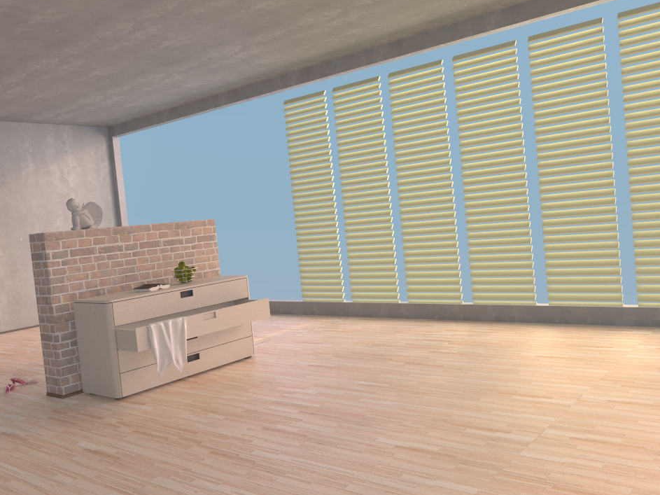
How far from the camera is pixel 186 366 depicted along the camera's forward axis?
4118 mm

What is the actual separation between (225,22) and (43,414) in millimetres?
2915

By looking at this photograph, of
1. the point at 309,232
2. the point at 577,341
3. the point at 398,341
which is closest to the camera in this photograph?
the point at 577,341

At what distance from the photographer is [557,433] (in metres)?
2.60

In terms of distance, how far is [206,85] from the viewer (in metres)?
6.42

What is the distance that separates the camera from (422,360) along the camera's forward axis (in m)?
4.06

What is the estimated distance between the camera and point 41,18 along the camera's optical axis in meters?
4.07

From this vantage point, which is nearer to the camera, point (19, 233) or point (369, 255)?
point (369, 255)

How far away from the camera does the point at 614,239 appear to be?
4542mm

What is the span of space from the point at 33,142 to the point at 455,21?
5277mm

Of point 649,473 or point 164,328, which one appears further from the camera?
point 164,328

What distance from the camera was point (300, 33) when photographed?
4981 mm

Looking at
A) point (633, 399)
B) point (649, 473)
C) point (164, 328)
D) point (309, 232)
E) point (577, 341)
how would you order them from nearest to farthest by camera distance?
point (649, 473) → point (633, 399) → point (164, 328) → point (577, 341) → point (309, 232)

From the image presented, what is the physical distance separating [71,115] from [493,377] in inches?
235

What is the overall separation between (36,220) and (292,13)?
15.4 feet

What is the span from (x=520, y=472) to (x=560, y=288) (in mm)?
2829

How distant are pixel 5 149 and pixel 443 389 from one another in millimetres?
6204

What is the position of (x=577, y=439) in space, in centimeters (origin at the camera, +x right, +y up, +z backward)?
(100, -77, -252)

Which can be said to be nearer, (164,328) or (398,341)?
(164,328)

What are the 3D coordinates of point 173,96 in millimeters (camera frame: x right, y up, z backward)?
(-1735, 1664, -6836)

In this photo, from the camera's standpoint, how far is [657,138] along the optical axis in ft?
14.2

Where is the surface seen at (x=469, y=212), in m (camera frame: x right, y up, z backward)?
(1.17, 0.29, -5.23)

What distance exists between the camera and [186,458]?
2682 millimetres
